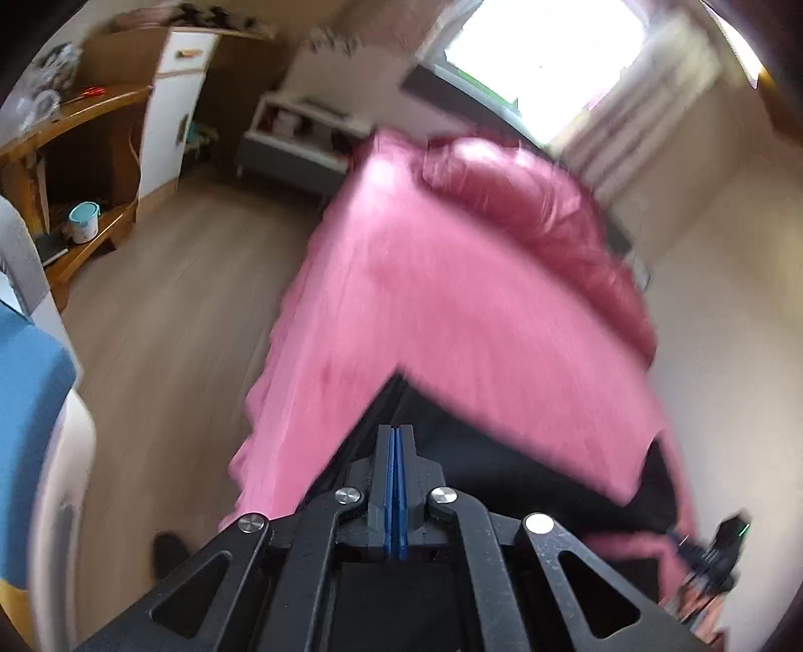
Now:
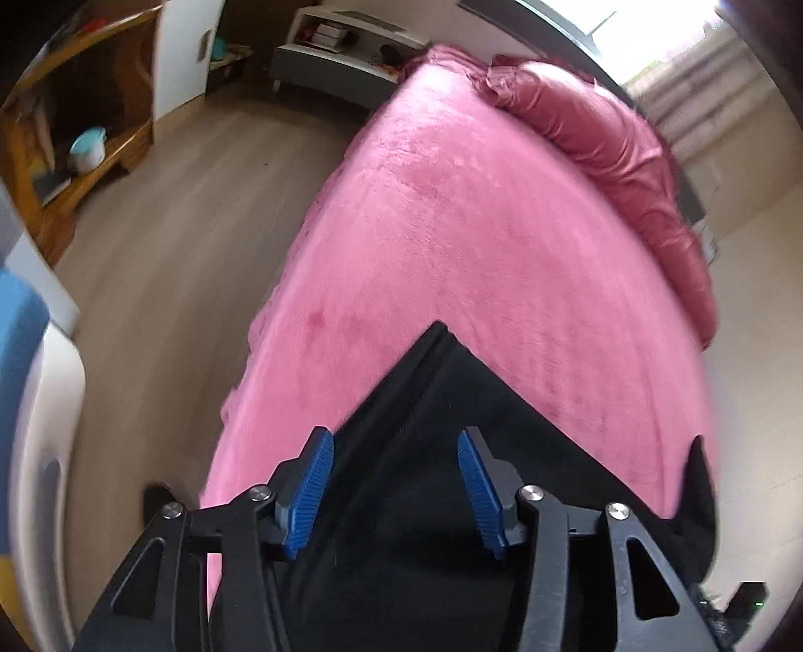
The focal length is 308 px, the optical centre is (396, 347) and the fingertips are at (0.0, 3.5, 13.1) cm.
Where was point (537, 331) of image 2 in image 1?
[467, 373]
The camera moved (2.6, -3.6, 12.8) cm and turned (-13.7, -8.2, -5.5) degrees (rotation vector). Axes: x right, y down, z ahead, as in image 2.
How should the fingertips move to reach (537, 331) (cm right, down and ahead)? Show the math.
Match in image 1: (467, 373)
Lens distortion: small
Corrected for the turn = (467, 373) rotated by (13.7, 8.2, 5.5) degrees = (517, 308)
Disparity in y = 308 - 331 = -23 px
Pixels from centre = 308 - 347 = -39 px
Depth = (focal length * move down - pixels from centre * move ahead) / disparity = (308 * (-3.6) - (-39) * 12.8) / (-23) = (-1108.8 - (-499.2)) / (-23) = -609.6 / (-23) = 26.5 cm
Right of the camera ~ 13.2 cm
Down from the camera ~ -1.5 cm
Offset = (right, down, depth) - fingertips = (13.2, -1.5, 26.5) - (0.0, 3.5, 13.1) = (13.2, -5.0, 13.4) cm
Between the fingers? no
